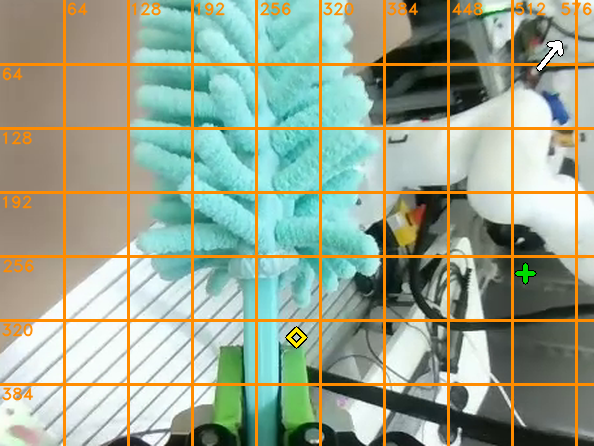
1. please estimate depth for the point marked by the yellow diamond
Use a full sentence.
From the lens, the point marked by the yellow diamond is about 815mm away.
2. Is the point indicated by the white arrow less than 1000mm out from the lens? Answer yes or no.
No.
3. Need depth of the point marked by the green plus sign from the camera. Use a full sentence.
In camera coordinates, the point marked by the green plus sign has a depth of 2984mm.
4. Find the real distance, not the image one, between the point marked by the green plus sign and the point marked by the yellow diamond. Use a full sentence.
In the real scene, the point marked by the green plus sign and the point marked by the yellow diamond are separated by 2684mm, point to point.
